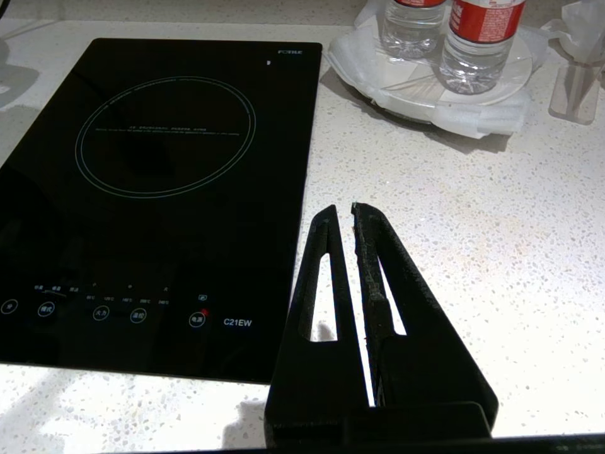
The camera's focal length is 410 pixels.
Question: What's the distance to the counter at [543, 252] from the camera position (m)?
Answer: 0.34 m

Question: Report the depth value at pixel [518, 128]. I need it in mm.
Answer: 382 mm

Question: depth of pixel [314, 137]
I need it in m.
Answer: 0.43 m

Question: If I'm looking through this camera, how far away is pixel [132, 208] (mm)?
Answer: 380 mm

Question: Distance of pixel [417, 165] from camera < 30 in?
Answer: yes

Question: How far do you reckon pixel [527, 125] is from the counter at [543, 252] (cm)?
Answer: 16 cm

